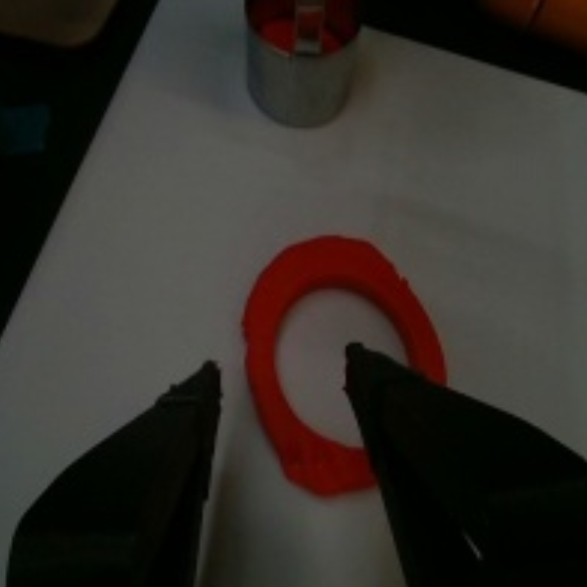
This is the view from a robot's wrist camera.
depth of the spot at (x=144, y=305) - 6.7 inches
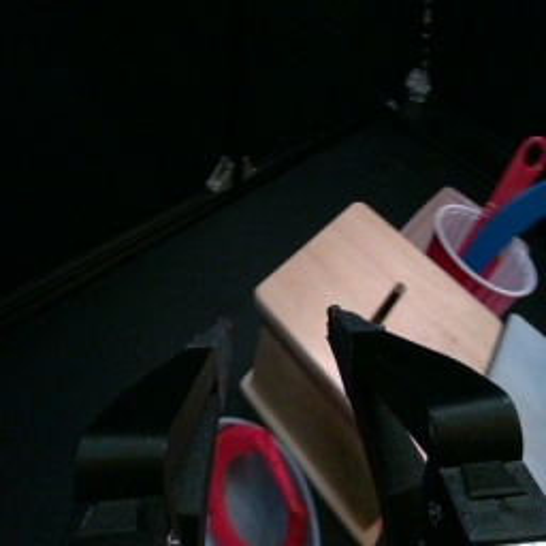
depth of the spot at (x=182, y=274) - 17.5 inches
